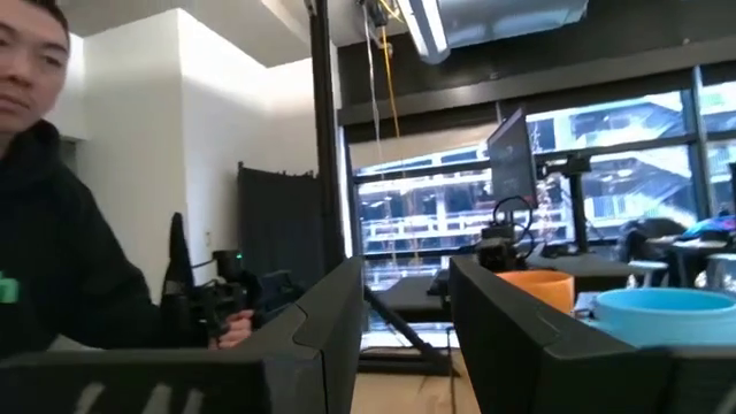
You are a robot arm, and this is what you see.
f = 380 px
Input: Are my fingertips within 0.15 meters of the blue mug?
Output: no
